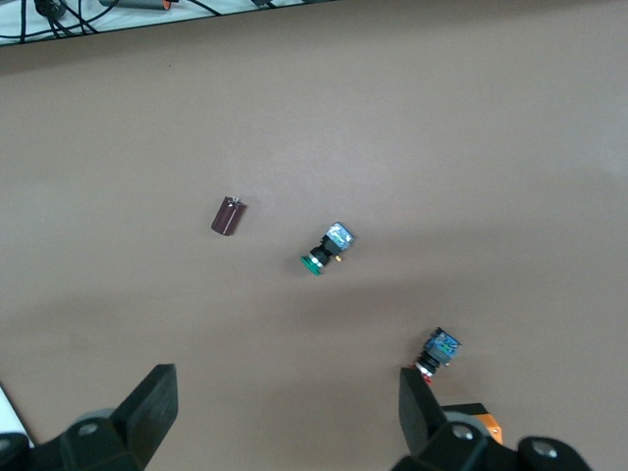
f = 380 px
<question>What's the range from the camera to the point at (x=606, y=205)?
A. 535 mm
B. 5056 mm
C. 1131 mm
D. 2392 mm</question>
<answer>A.</answer>
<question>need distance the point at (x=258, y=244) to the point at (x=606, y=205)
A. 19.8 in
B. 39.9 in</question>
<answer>A.</answer>
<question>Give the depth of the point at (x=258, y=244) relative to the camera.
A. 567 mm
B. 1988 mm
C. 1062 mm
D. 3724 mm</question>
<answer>A.</answer>
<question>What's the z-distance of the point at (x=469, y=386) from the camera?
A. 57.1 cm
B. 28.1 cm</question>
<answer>A.</answer>
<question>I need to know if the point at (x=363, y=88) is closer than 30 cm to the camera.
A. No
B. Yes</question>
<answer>A.</answer>
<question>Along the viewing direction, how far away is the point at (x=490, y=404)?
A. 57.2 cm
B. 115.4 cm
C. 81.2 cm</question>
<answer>A.</answer>
